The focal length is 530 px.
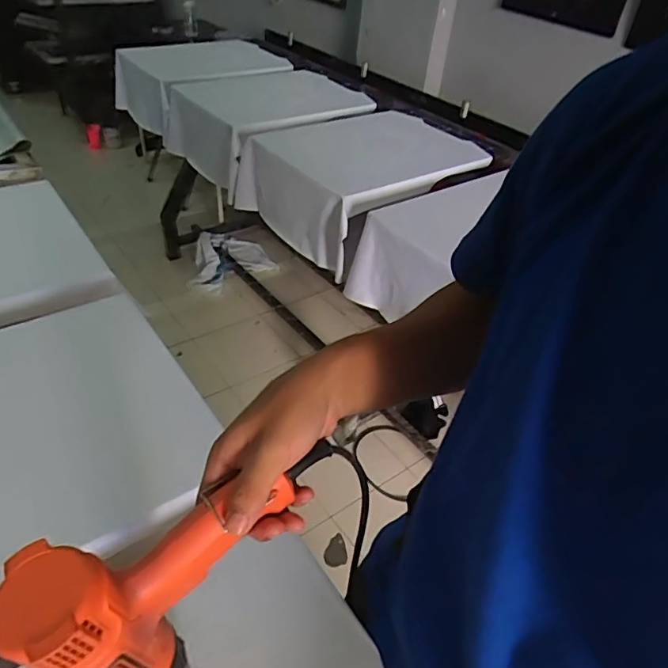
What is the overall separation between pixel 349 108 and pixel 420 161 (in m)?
0.368

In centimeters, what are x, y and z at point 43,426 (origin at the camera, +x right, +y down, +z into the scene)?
(-34.8, 11.1, 63.2)

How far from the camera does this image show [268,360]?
217.9 cm

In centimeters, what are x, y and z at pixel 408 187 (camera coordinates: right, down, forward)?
(18.7, -37.2, 133.7)

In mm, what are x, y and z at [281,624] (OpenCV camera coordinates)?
(-51, 283, 514)

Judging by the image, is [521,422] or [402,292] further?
[402,292]

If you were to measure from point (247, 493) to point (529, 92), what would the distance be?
69.04 inches

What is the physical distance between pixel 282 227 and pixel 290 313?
789 mm

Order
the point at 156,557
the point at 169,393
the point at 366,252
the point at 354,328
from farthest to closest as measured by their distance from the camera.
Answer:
the point at 354,328 → the point at 366,252 → the point at 169,393 → the point at 156,557

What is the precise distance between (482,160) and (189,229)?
1732 mm

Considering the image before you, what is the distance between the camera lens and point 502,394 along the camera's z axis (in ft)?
1.003

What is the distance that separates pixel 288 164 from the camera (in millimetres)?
1496

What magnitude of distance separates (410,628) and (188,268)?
2.482m

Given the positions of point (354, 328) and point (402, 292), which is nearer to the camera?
point (402, 292)

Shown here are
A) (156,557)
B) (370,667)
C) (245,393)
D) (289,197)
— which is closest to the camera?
(156,557)

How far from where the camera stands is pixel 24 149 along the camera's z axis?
3.959 feet

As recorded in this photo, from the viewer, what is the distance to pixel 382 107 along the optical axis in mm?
1811

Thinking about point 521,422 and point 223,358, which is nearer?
point 521,422

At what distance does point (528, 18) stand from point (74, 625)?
1929 mm

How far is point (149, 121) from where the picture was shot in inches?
81.84

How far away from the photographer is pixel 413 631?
1.304ft

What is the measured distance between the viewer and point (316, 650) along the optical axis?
19.81 inches

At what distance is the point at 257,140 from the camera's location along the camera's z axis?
1.466 metres
